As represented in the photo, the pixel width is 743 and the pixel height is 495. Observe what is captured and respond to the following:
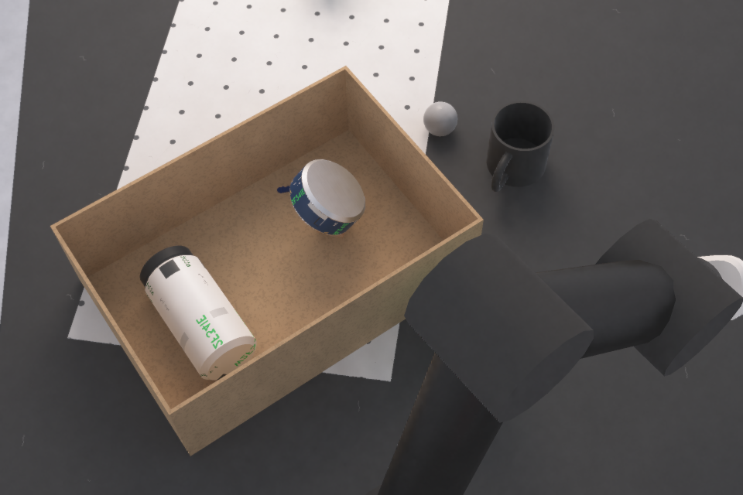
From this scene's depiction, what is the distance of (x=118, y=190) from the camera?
1.108 meters

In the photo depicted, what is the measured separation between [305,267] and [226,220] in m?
0.116

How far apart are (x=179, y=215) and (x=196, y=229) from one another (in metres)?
0.028

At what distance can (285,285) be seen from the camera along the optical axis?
1178mm

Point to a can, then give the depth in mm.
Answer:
(326,197), 1128 mm

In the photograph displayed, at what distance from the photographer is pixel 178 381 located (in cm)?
112.0

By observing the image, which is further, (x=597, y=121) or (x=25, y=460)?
(x=597, y=121)

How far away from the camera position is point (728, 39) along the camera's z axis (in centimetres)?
136.0

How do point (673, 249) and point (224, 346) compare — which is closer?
point (673, 249)

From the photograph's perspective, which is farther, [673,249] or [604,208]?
[604,208]

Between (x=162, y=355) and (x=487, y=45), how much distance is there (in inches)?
23.35

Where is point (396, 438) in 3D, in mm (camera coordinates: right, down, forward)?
(27, 203, 1088)

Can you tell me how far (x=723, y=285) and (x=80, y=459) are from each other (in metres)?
0.692

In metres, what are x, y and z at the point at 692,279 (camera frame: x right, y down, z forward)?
(0.224, 0.022, 0.714)

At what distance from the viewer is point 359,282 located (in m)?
1.179

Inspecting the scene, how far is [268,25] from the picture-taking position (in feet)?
4.541

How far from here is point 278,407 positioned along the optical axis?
3.632ft

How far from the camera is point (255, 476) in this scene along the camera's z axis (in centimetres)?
106.9
